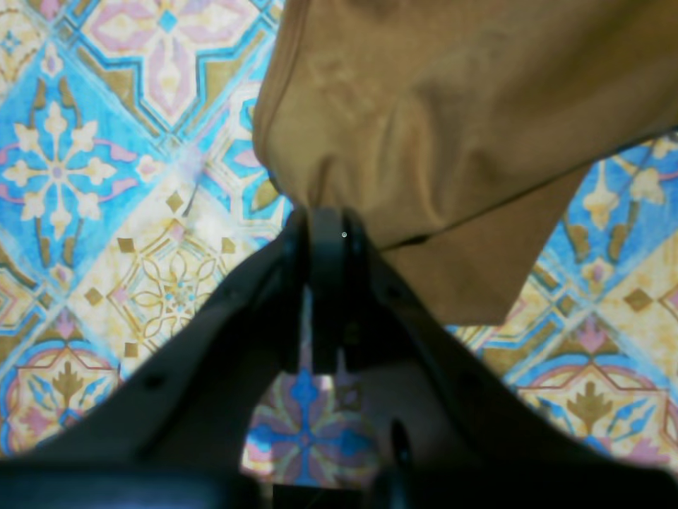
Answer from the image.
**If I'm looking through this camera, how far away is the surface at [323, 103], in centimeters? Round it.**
16 cm

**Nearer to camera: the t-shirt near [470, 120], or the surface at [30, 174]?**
the t-shirt near [470, 120]

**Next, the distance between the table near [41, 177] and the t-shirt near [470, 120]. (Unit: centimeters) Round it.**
21 cm

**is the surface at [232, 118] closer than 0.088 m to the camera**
no

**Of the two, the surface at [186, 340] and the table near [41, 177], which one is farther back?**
the table near [41, 177]

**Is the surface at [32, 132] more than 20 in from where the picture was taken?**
no

